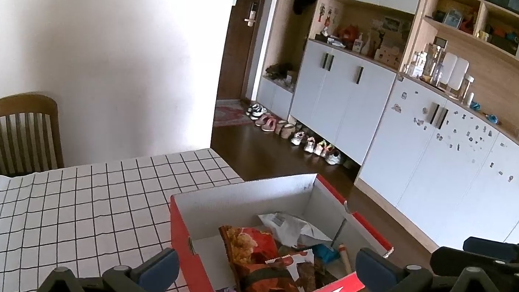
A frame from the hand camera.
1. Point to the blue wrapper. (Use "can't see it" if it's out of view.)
324,252
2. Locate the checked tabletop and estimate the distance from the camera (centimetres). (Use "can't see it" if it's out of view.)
69,204, 44.4 cm
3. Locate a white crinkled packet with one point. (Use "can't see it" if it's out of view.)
289,228
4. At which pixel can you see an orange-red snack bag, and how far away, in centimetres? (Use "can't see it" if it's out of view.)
267,270, 31.7 cm
